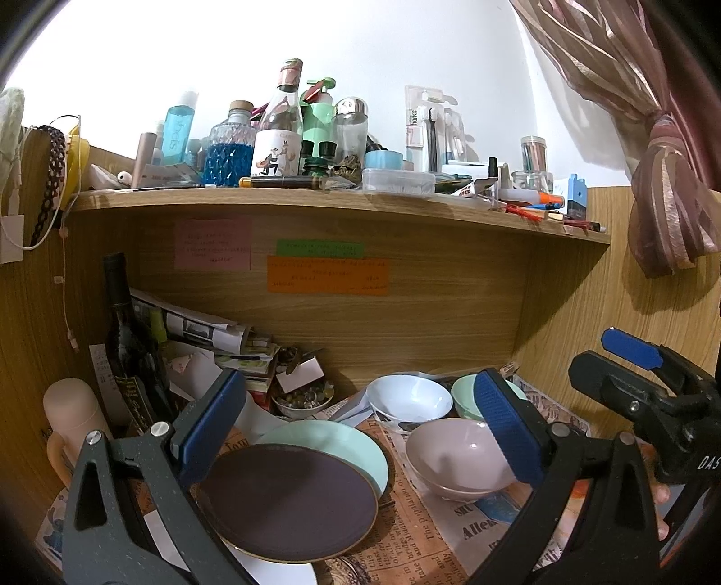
* **range offset the surface at (351, 321) behind the round dark purple plate at (289, 500):** 244 mm.
* **depth to the surface at (208, 185):** 244 mm.
* **distance camera to the surface at (236, 366):** 339 mm.
